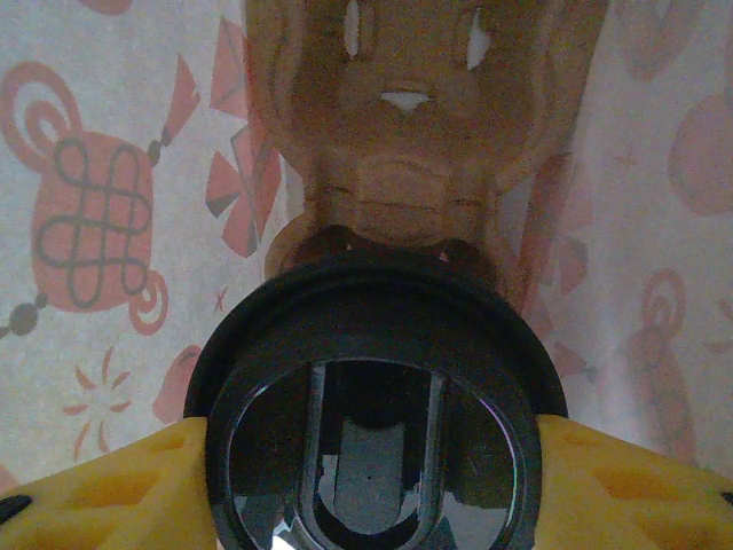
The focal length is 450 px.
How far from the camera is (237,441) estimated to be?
0.080m

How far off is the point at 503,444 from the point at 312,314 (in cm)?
4.1

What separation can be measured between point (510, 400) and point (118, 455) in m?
0.068

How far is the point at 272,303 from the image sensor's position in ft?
0.294

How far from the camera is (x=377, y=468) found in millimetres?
83

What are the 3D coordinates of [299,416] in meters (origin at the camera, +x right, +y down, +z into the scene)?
(-0.013, 0.026, 0.082)

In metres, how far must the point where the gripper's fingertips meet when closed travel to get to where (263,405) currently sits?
0.027

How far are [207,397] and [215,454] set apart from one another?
1.3 cm

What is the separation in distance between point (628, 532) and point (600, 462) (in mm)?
18

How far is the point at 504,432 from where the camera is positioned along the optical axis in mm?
76

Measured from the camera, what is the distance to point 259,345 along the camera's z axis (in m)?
0.080

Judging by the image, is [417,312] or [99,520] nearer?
[99,520]

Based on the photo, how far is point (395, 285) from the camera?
0.089 metres

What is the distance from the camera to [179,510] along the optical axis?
0.067 meters

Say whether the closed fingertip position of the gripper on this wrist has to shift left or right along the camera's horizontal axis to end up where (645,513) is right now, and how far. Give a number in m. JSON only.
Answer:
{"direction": "right", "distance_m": 0.035}

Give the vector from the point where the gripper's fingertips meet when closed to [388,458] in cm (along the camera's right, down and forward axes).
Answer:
(0.3, -0.1, -1.1)

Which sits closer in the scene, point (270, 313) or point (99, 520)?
point (99, 520)

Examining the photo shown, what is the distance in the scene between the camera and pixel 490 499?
8.0 centimetres

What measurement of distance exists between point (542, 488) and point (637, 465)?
1.6 cm

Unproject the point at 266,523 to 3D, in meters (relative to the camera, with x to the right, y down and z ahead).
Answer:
(-0.019, 0.046, 0.083)

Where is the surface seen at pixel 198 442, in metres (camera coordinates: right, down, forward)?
(-0.031, 0.031, 0.081)

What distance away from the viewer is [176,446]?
0.263 feet
